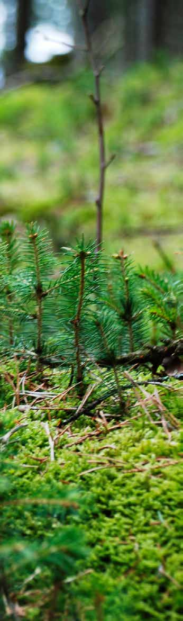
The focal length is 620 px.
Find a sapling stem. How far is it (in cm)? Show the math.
Location: (78, 320)
Edge pixels: (79, 389), (82, 250)
Size in pixels = sqrt((82 - 79)**2 + (389 - 250)**2) = 139 px
True size ~ 11.9 cm
Depth = focal length * true size / size in pixels = 620 * 11.9 / 139 = 53.1 cm
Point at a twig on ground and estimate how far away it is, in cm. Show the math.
Location: (49, 440)
Edge pixels: (45, 422), (54, 460)
Size in pixels = sqrt((54 - 45)**2 + (460 - 422)**2) = 39 px
True size ~ 3.3 cm
Depth = focal length * true size / size in pixels = 620 * 3.3 / 39 = 52.5 cm
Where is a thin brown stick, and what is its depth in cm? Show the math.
Location: (131, 469)
Edge pixels: (78, 474), (180, 462)
Size in pixels = sqrt((180 - 78)**2 + (474 - 462)**2) = 103 px
True size ~ 7.9 cm
Depth = focal length * true size / size in pixels = 620 * 7.9 / 103 = 47.6 cm
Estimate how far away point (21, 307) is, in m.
0.556
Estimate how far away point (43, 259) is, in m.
0.527
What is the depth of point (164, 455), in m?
0.488
